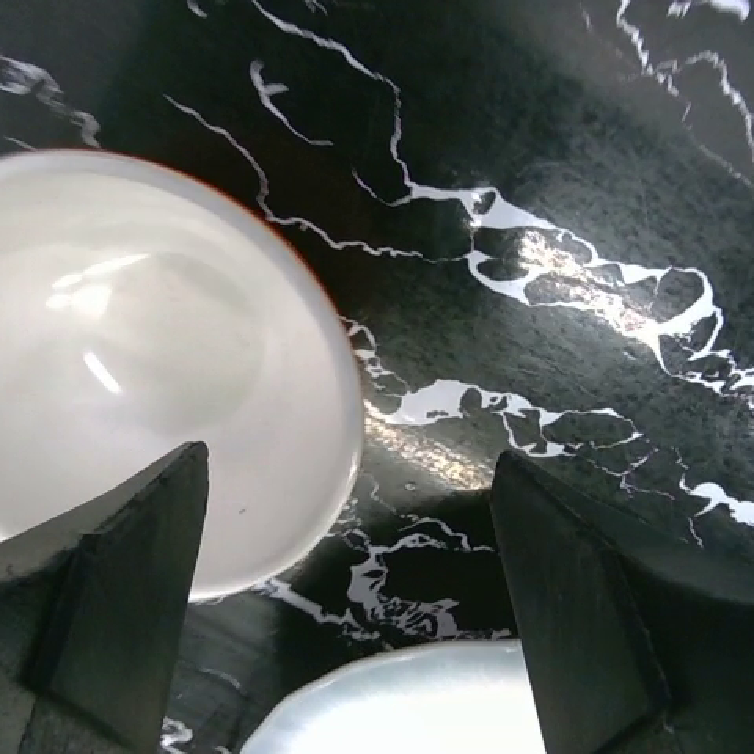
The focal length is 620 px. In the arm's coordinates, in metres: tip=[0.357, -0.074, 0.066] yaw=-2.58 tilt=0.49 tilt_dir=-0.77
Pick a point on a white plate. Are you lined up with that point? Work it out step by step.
White plate: at (85, 313)
Where the gripper would land: (366, 381)
Error right in the image ≈ -0.083 m
Error up in the image ≈ 0.025 m
Image right, in the arm's axes = (cos(yaw), sin(yaw)) = (cos(-2.58), sin(-2.58)) = (-0.846, -0.533)
Image up, in the arm's axes = (-sin(yaw), cos(yaw)) = (0.533, -0.846)
Move = error right * image right + error up * image up = -0.083 * (-0.846, -0.533) + 0.025 * (0.533, -0.846) = (0.084, 0.023) m
New position = tip + move = (0.357, -0.074) + (0.084, 0.023) = (0.441, -0.051) m
Length of the move = sqrt(0.084^2 + 0.023^2) = 0.087 m
Lined up (within 0.02 m)? 0.087 >= 0.02, so no
